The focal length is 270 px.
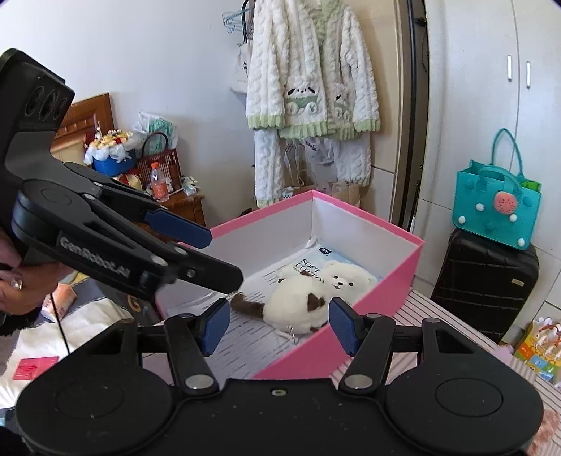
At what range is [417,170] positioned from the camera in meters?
1.089

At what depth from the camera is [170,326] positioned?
0.087 metres

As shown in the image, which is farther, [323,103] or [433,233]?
[433,233]

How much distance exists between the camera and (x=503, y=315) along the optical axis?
0.646m

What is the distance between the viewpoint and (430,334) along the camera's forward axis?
7.7 cm

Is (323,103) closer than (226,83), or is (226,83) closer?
(323,103)

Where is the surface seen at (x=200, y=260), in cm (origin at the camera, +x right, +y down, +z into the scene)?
(-4.2, 1.7, 13.5)

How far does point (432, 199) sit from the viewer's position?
962 mm

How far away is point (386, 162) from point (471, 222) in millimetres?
561

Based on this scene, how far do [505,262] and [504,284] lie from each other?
79 mm

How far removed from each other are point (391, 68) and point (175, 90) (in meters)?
1.042

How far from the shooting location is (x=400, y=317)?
335 mm

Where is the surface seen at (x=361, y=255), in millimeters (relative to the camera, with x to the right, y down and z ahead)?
(123, 41, 393)

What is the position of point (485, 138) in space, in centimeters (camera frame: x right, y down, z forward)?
(71.3, -32.7, 70.3)

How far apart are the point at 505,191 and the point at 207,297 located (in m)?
0.824

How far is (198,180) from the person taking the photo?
1.479 metres

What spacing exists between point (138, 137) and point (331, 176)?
3.456 ft

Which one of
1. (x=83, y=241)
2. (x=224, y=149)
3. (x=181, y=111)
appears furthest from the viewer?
(x=224, y=149)

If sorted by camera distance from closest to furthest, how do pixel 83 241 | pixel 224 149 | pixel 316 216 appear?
pixel 83 241, pixel 316 216, pixel 224 149

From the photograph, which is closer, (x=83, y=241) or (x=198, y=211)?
(x=83, y=241)

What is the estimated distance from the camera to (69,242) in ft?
0.273

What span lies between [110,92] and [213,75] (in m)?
0.554

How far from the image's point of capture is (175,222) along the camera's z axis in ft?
0.645
